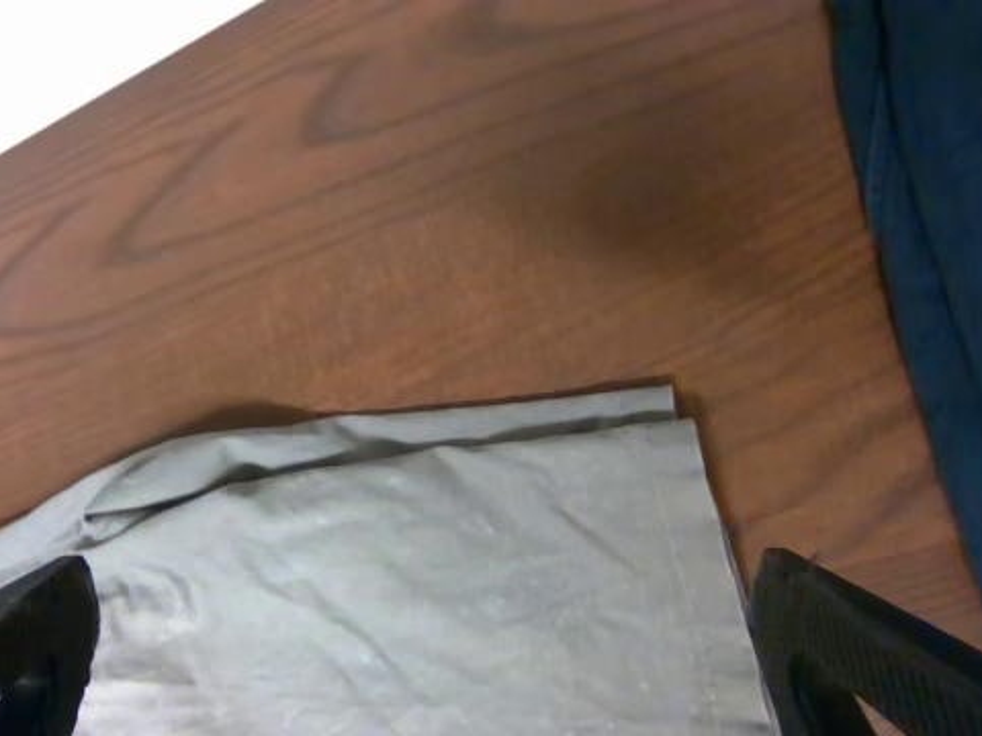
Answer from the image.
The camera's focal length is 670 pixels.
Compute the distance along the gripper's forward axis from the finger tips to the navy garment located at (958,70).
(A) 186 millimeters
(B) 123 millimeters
(A) 186 millimeters
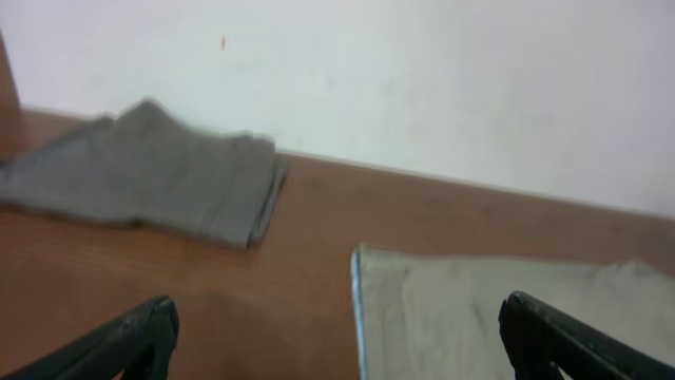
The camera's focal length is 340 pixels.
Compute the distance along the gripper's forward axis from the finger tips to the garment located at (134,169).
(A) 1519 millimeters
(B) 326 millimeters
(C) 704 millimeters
(B) 326 millimeters
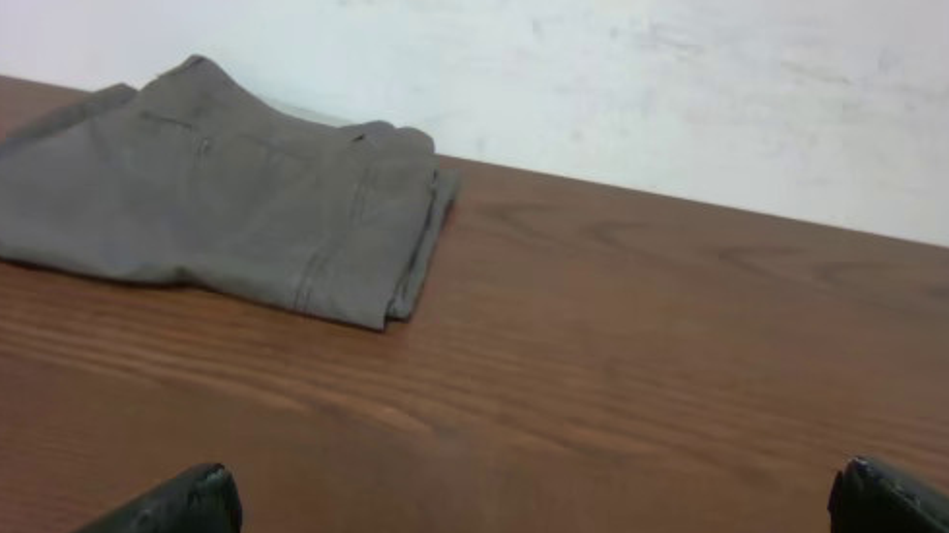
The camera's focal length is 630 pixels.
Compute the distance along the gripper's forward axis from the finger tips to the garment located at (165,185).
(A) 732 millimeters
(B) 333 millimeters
(B) 333 millimeters
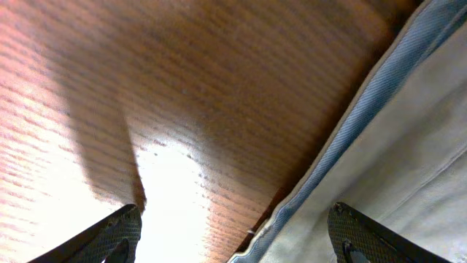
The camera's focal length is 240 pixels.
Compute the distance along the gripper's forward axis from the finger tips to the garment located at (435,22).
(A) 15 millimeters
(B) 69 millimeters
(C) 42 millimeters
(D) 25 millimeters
(D) 25 millimeters
